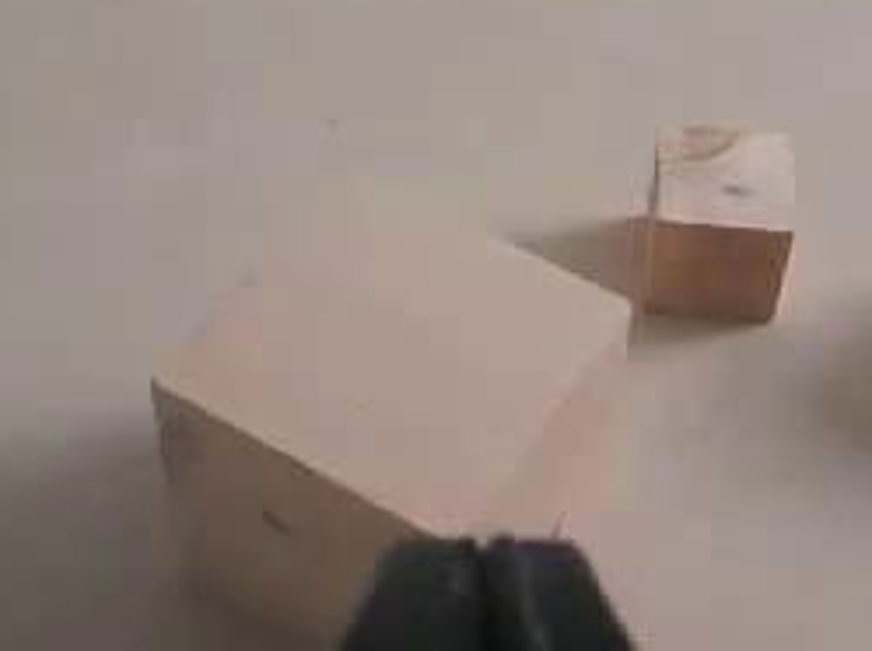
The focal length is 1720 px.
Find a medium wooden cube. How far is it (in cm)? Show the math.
Position in the image: (404, 376)
Opposite edges: (288, 621), (474, 233)
Size in the image = √((474 − 288)² + (621 − 233)²) = 430 px
True size ≈ 10.2 cm
Depth = focal length × true size ÷ size in the image = 1720 × 10.2 ÷ 430 = 40.8 cm
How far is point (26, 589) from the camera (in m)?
0.428
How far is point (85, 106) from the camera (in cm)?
54.9
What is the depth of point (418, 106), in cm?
55.4
